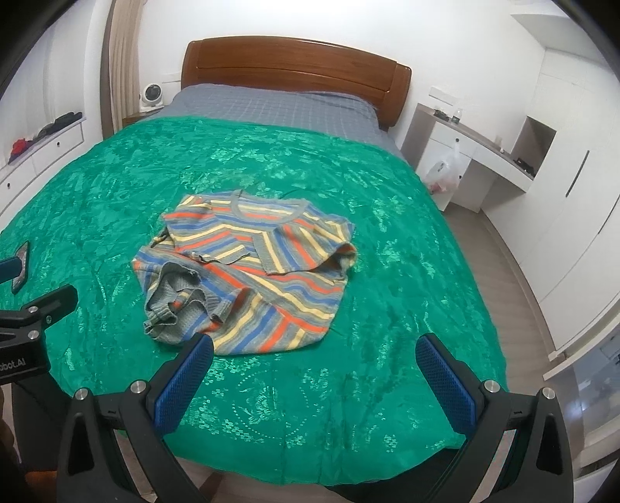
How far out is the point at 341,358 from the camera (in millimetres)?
311

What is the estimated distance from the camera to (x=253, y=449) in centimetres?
20.8

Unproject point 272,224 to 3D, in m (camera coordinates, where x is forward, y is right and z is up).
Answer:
(0.468, -0.081, 0.077)

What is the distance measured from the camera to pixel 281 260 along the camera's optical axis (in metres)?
0.406

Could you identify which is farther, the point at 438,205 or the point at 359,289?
the point at 438,205

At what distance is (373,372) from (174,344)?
0.269 metres

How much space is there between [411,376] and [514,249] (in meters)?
2.083

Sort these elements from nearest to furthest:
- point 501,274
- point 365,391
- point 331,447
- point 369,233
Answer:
point 331,447
point 365,391
point 369,233
point 501,274

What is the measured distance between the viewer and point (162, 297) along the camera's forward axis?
248mm

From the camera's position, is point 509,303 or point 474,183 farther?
point 474,183

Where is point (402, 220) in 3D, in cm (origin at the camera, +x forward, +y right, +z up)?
(58.5, 23.2, 11.3)

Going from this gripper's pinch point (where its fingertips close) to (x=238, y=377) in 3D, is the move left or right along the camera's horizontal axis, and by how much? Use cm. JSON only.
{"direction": "left", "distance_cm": 9.5}

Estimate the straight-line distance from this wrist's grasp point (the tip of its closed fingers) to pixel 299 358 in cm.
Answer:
19.4

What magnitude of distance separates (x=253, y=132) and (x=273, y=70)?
927mm

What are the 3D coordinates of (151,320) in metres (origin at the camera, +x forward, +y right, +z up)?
(0.218, -0.182, -0.064)

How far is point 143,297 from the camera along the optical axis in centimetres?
30.2

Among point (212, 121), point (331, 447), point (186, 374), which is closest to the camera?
point (186, 374)

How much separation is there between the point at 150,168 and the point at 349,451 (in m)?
0.823

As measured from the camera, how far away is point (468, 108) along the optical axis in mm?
1419

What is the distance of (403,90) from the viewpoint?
53.03 inches

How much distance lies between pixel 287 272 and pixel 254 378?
181 mm

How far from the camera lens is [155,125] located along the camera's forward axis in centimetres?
86.3

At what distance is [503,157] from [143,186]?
222.2cm

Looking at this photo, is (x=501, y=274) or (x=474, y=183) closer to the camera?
(x=501, y=274)

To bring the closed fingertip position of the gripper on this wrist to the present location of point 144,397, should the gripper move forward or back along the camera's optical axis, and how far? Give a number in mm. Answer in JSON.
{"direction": "back", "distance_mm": 72}

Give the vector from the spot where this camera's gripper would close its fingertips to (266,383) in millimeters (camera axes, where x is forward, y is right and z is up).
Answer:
(139, -61, -114)

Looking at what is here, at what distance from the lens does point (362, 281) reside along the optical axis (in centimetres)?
42.1
